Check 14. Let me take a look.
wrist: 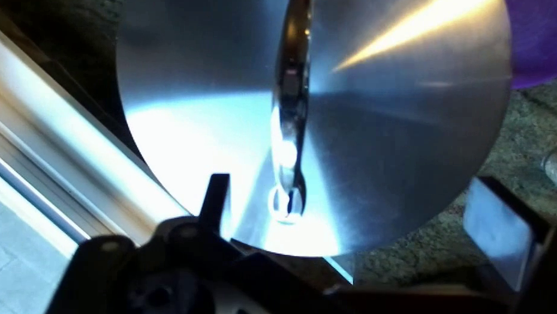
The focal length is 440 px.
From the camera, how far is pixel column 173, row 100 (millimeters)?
roughly 217 millimetres
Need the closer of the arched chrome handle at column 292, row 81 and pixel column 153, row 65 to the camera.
the arched chrome handle at column 292, row 81
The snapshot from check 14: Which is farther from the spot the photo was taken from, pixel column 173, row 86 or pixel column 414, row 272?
pixel column 414, row 272
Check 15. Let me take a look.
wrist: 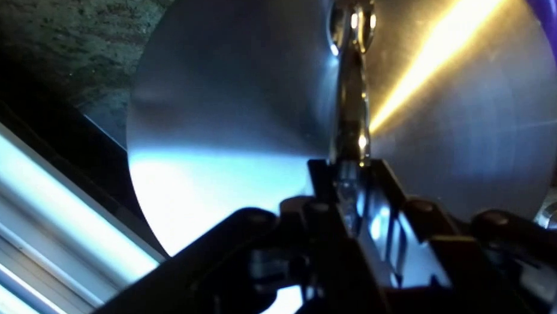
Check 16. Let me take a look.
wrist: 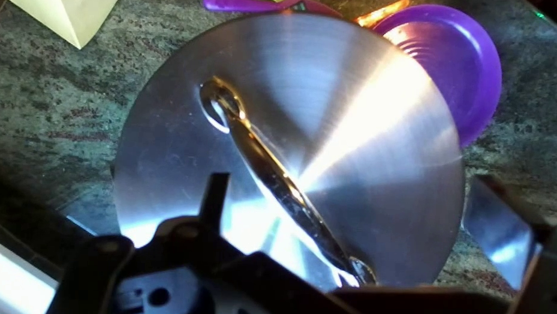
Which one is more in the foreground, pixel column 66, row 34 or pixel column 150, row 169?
pixel column 150, row 169
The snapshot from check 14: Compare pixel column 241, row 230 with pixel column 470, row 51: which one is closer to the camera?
pixel column 470, row 51
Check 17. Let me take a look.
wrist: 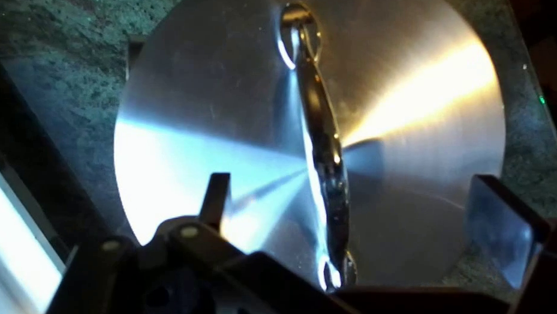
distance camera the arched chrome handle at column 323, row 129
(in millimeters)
roughly 179 millimetres
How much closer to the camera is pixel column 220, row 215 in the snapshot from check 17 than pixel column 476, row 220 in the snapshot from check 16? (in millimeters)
28 millimetres
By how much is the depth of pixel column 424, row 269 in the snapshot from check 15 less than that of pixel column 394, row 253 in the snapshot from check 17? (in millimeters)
112 millimetres
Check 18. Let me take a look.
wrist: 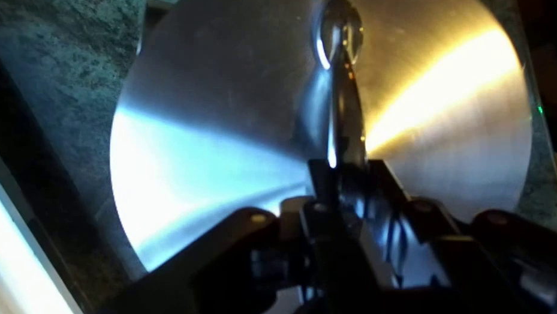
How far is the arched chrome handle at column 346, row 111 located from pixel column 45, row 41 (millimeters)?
roughly 436 millimetres
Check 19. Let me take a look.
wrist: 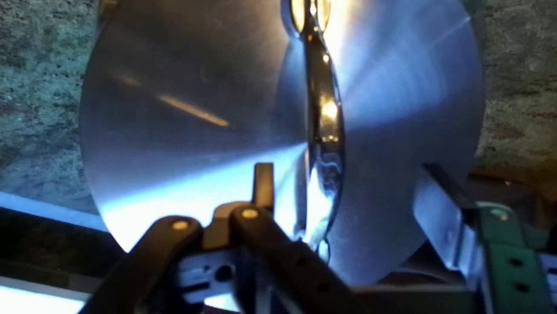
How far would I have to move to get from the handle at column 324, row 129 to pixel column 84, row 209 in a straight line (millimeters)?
roughly 442 millimetres
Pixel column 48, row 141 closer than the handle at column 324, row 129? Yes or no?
no
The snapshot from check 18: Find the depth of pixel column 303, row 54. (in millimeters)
roughly 173 millimetres
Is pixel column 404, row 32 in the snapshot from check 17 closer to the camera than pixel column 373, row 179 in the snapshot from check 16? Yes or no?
yes
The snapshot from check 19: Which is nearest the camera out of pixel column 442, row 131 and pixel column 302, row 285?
pixel column 302, row 285
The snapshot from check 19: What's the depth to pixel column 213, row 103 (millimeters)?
roughly 175 millimetres
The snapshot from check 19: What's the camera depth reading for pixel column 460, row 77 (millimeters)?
roughly 196 millimetres
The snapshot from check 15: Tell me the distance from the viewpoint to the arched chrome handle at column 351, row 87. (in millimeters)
roughly 158 millimetres
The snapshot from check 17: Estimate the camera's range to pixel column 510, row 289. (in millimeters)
roughly 631 millimetres
